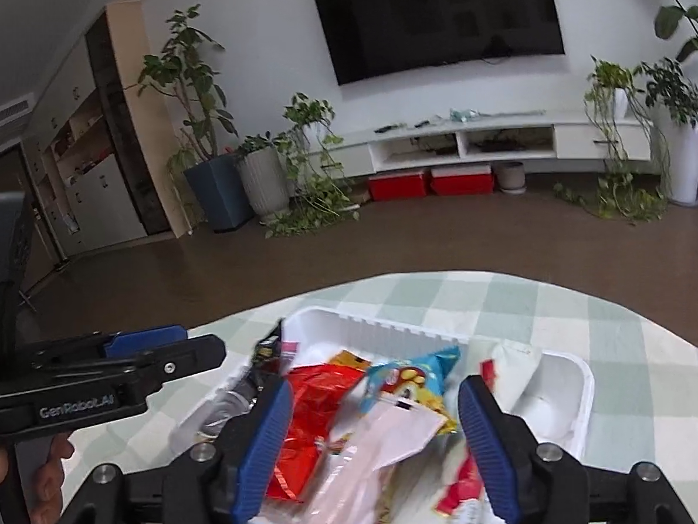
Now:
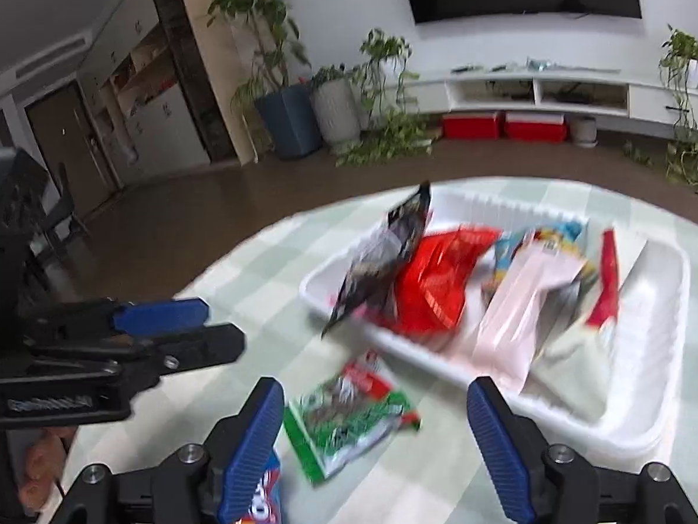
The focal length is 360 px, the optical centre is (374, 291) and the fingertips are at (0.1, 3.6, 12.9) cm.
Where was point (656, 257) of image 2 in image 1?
[554, 374]
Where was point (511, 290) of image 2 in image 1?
[348, 465]
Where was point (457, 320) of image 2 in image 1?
[303, 488]
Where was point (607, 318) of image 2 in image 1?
[464, 500]
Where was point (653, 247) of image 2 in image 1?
[550, 363]
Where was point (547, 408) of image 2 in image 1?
out of view
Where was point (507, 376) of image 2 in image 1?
out of view
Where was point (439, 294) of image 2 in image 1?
[284, 458]
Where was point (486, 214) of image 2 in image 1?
[361, 336]
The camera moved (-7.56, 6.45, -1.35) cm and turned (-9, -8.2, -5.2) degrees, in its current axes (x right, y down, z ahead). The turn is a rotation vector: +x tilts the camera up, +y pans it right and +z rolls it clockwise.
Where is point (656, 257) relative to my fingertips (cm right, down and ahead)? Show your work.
In image 1: (554, 374)
Lens distortion: too large to triangulate
Estimated depth ≈ 22.7 cm
Right of the camera ≈ 23.1 cm
Down from the camera ≈ -2.8 cm
From the fingertips = (right, down, depth) − fingertips = (23.1, -2.8, 22.7) − (0.1, 3.6, 12.9) = (23.0, -6.4, 9.8) cm
Between the fingers? no
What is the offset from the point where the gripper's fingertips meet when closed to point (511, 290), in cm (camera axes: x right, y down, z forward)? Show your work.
In image 1: (348, 465)
Lens distortion: too large to triangulate
Estimated depth ≈ 20.1 cm
Right of the camera ≈ 8.1 cm
Down from the camera ≈ 0.0 cm
From the fingertips = (right, down, depth) − fingertips = (8.1, 0.0, 20.1) − (0.1, 3.6, 12.9) = (8.0, -3.6, 7.2) cm
Between the fingers? no
